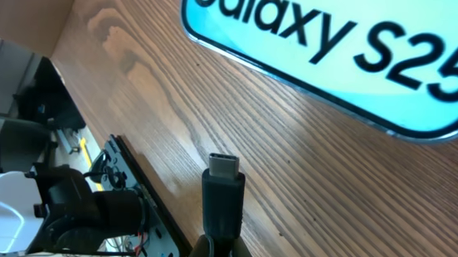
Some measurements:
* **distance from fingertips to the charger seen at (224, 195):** 2.4 cm
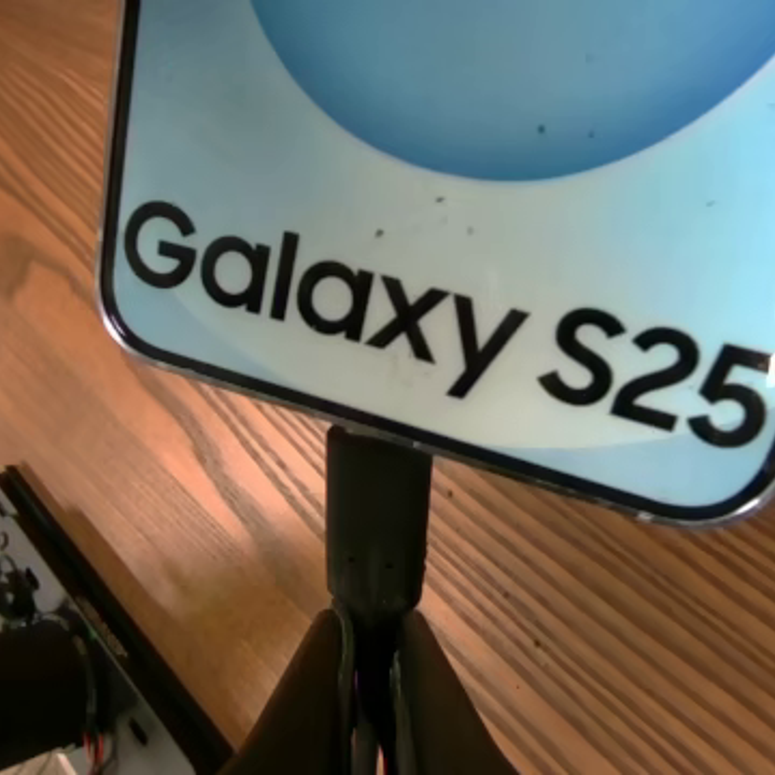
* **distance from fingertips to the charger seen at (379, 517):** 2.2 cm
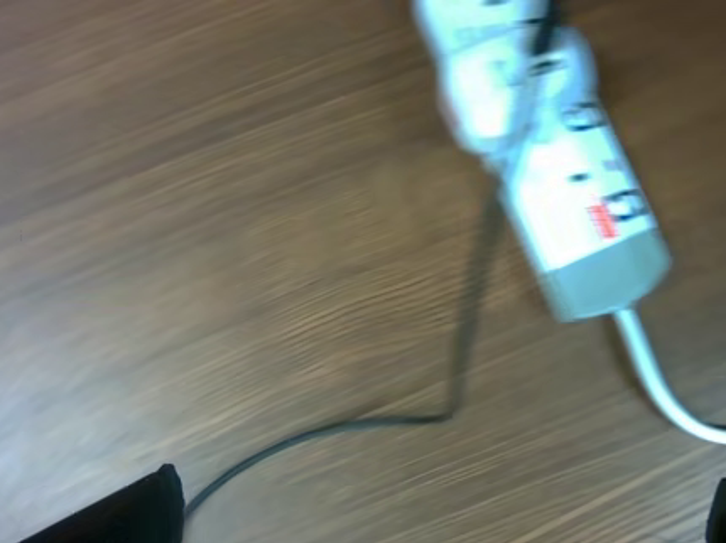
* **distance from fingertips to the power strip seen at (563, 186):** 22.5 cm
